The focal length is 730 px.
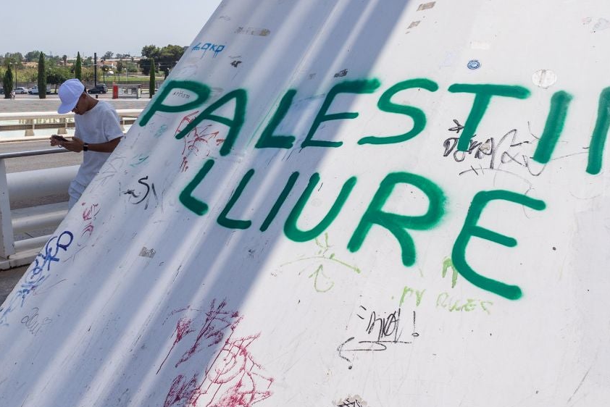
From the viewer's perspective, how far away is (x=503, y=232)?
2.65 m

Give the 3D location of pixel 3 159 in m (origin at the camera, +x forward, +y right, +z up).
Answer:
(6.03, -2.59, 0.38)

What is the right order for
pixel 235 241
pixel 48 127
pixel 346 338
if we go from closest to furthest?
pixel 346 338 → pixel 235 241 → pixel 48 127

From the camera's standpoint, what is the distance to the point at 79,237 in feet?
11.7

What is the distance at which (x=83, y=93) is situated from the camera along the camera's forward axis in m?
5.16

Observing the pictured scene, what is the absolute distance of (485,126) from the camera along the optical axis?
291 cm

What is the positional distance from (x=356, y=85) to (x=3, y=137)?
20.9 metres

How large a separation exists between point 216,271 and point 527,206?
125 cm

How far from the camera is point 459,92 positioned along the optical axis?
9.96 ft

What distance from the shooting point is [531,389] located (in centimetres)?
235

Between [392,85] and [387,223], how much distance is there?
0.71 meters

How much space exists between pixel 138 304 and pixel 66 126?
879 inches

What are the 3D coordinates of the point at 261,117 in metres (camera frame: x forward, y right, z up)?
(3.55, -0.22, 0.43)

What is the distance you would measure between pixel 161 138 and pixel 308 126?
0.91 metres

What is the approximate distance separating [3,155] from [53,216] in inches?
40.4

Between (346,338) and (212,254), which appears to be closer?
(346,338)

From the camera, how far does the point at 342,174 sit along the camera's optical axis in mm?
3084

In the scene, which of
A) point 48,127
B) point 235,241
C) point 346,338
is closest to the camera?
point 346,338

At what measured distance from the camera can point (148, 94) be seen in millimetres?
60962

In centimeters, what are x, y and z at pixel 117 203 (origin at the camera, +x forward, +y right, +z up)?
(360, -94, 0)

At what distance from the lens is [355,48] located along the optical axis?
3.48 metres

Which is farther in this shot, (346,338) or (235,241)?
(235,241)
